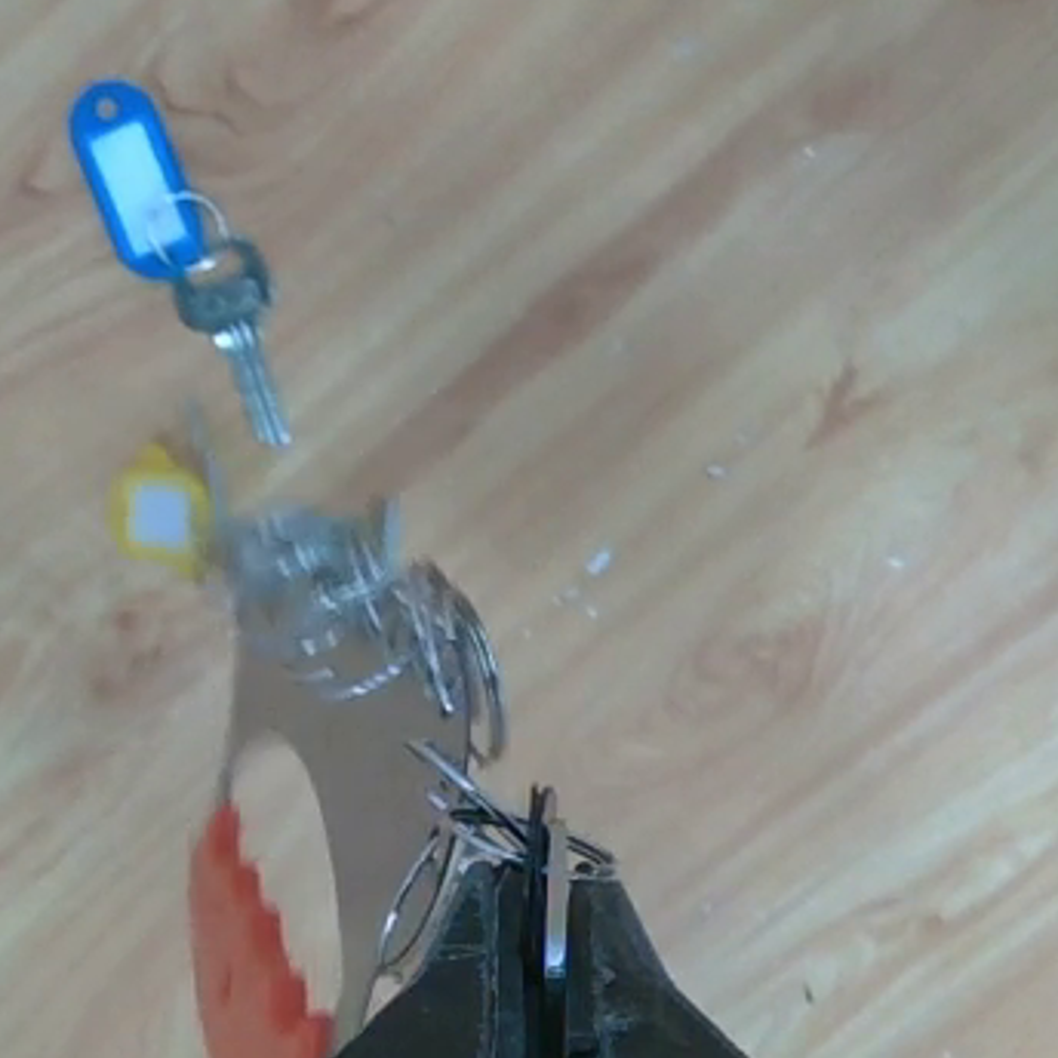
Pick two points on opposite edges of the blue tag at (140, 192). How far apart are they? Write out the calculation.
Real span ≈ 4.8 cm
Edge pixels: (89, 91), (182, 272)
Span in the image = √((182 − 89)² + (272 − 91)²) = 203 px
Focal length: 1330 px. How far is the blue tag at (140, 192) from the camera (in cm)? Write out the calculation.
Depth = focal length × real span / span in the image = 1330 × 4.8 / 203 = 31.4 cm
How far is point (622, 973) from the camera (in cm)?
10.6
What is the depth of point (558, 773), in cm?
36.2
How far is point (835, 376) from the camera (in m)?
0.34
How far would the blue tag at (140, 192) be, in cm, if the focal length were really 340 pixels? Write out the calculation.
Depth = focal length × real span / span in the image = 340 × 4.8 / 203 = 8.0 cm
